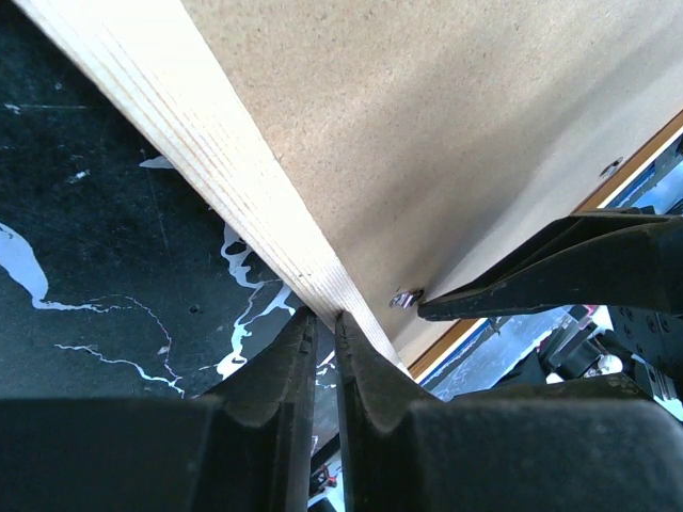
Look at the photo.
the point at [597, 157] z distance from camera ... 25.4 centimeters
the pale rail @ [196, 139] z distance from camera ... 8.0 centimeters
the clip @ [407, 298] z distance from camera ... 20.3 centimeters
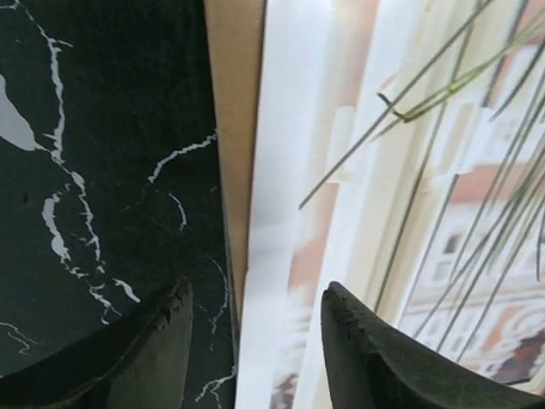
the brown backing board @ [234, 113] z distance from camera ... 14.0 centimeters
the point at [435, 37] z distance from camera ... 13.8 centimeters
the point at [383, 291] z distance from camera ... 20.6 centimeters
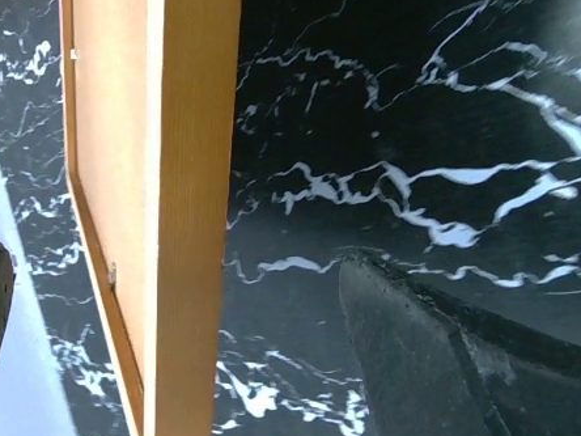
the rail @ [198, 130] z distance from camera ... 14.2 centimeters
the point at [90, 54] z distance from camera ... 34.4 centimeters
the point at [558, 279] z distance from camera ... 24.7 centimeters
